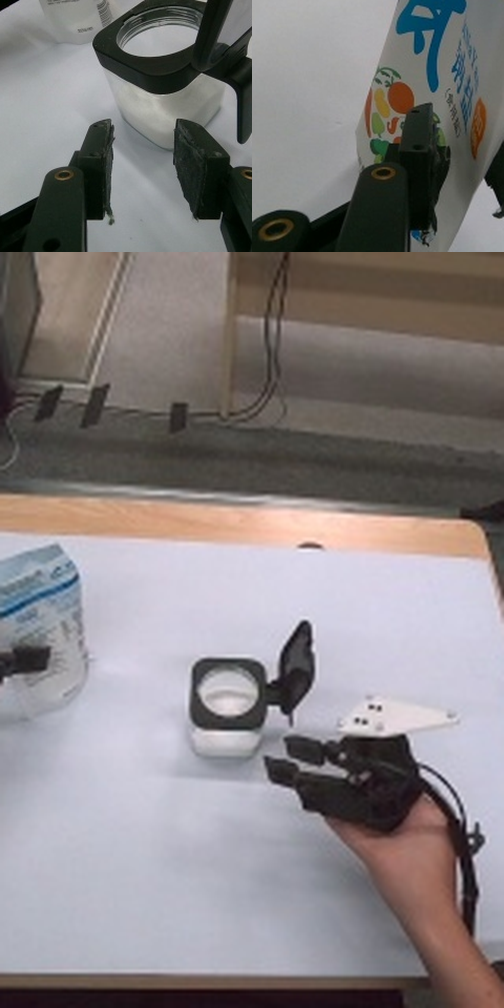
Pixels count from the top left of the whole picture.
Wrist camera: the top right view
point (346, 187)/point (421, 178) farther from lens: Point (346, 187).
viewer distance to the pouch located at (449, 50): 86 millimetres.
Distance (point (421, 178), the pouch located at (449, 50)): 40 millimetres.
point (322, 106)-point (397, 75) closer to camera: Point (397, 75).
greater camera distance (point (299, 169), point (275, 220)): Point (299, 169).
